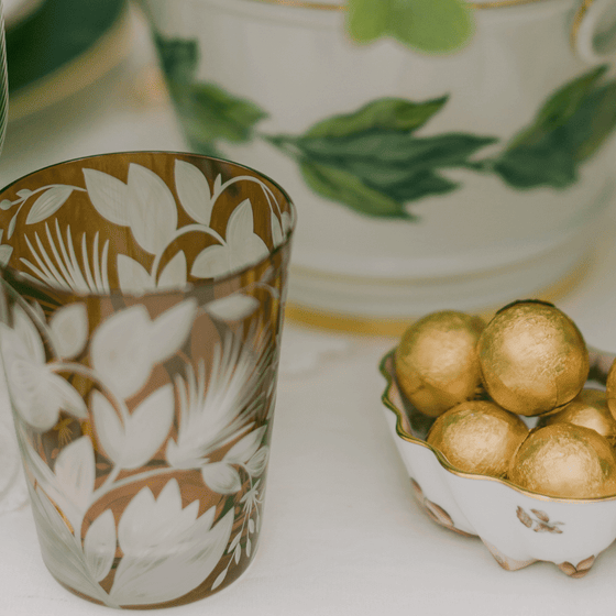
| grip width for the brown etched tumbler at pixel x=143, y=363 (mm) | 65 |
| camera range to the white planter with leaf design at pixel x=391, y=108 (mm) | 440 |
| sensor-to-brown etched tumbler at pixel x=143, y=363 distance (mm) | 355 |
